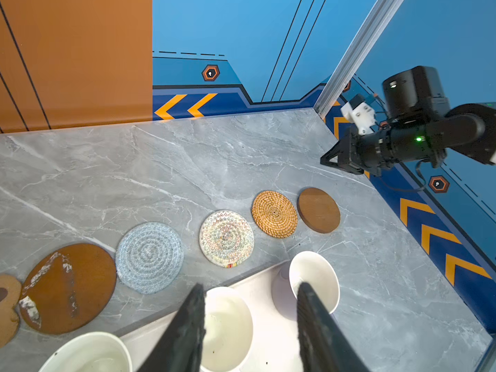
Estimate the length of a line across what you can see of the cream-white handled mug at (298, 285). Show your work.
Physical size ≈ 11.1 cm
Edge pixels: (271, 291), (337, 278)
Size in pixels = √((337 - 271)² + (291 - 278)²) = 67 px
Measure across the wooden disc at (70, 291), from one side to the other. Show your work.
Physical size ≈ 11.0 cm
Edge pixels: (40, 261), (95, 316)
Size in pixels = √((95 - 40)² + (316 - 261)²) = 78 px
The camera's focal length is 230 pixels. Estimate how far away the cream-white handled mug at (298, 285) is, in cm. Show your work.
Depth = focal length × physical size / size in pixels = 230 × 11.1 / 67 = 38.1 cm
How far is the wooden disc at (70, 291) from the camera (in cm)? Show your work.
Depth = focal length × physical size / size in pixels = 230 × 11.0 / 78 = 32.4 cm
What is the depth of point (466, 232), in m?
0.57
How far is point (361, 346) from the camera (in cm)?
41.4
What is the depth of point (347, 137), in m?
0.42
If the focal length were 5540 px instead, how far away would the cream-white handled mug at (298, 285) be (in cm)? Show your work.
Depth = focal length × physical size / size in pixels = 5540 × 11.1 / 67 = 917.8 cm
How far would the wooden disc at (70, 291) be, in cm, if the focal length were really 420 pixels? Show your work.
Depth = focal length × physical size / size in pixels = 420 × 11.0 / 78 = 59.2 cm
